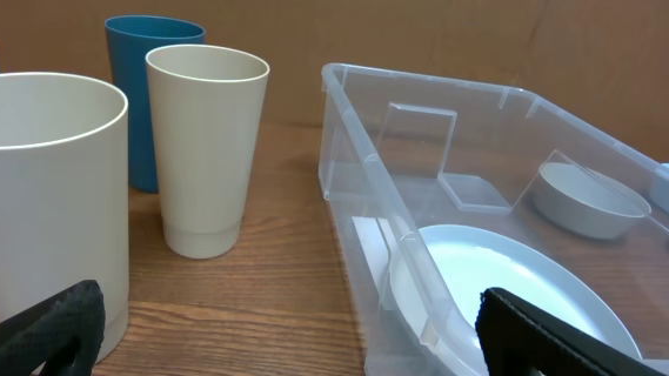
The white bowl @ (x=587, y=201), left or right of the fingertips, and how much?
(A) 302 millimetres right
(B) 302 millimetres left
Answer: A
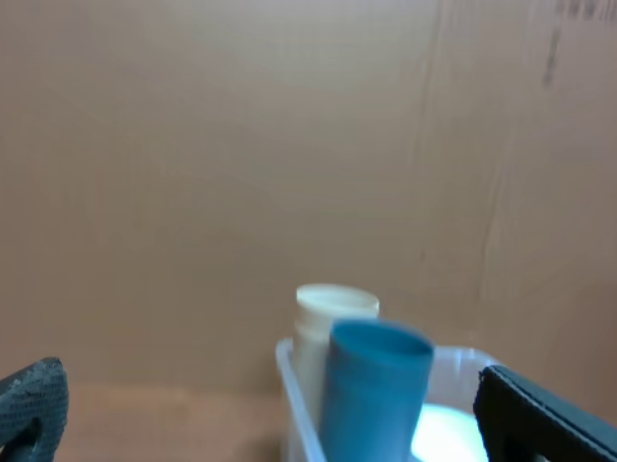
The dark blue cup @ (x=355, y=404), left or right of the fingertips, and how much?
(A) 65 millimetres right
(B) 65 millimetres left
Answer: A
